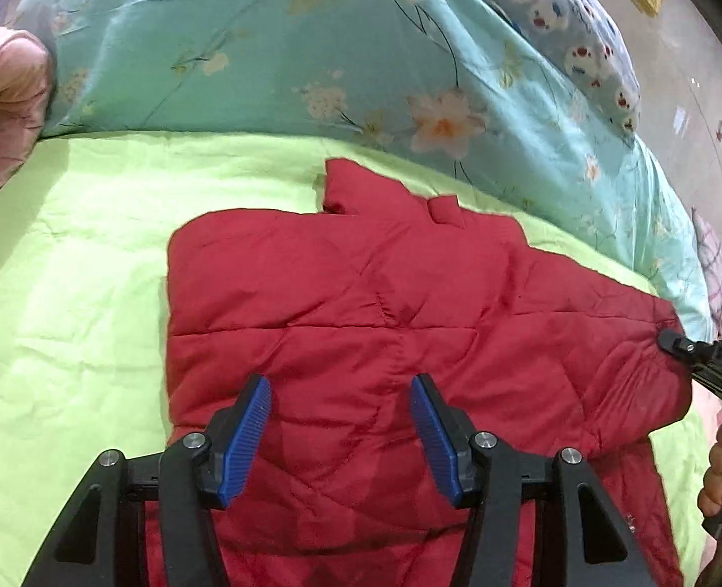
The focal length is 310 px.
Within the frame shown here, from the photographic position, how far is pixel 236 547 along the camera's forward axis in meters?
0.094

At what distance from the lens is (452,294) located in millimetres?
168

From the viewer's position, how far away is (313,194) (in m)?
0.320

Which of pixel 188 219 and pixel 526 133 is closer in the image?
pixel 188 219

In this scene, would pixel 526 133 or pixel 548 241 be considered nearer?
pixel 526 133

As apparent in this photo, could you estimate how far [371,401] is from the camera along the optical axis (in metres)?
0.130

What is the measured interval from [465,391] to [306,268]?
3.98 inches

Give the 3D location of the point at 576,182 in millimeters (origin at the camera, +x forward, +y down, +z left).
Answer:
(411, -192, -375)

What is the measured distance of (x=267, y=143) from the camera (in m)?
0.314

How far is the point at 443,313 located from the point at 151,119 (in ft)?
1.295

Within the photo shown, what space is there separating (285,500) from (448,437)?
0.254ft

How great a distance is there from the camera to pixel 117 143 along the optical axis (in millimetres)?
257

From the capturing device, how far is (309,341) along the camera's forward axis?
13.3cm

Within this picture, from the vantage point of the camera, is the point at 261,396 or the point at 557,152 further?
the point at 557,152

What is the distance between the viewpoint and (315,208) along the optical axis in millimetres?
310

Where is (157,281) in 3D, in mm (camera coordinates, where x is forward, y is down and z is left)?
(205, -11, 159)

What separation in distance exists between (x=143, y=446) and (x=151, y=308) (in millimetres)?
103

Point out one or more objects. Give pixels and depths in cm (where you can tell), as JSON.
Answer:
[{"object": "teal floral duvet", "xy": [305, 58], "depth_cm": 26.2}, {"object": "cartoon-print pillow", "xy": [575, 48]}, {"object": "lime-green sheet", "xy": [65, 283]}, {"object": "red quilted puffer jacket", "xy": [355, 313]}]
